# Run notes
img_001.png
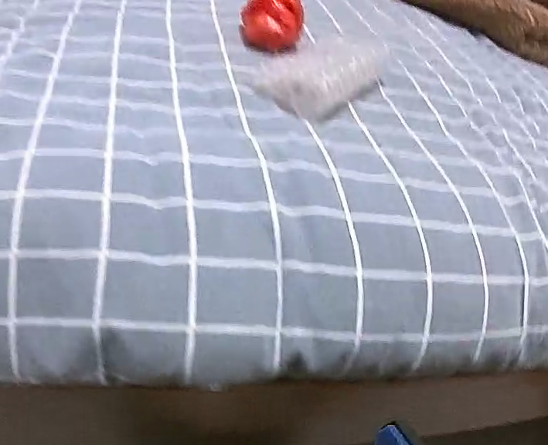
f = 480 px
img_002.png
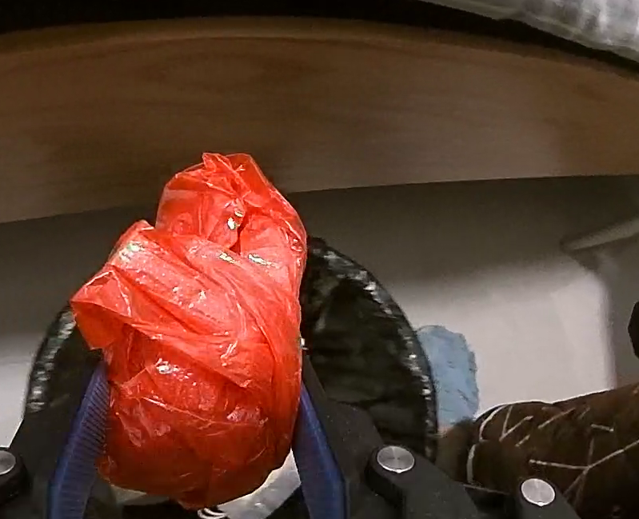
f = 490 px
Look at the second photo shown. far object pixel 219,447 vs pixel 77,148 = pixel 77,148
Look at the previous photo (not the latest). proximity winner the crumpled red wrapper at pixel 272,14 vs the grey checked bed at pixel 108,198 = grey checked bed
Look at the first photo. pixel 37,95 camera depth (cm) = 32
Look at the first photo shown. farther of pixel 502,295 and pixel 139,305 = pixel 502,295
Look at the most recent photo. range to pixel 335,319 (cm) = 38
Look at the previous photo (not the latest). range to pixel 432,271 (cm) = 29
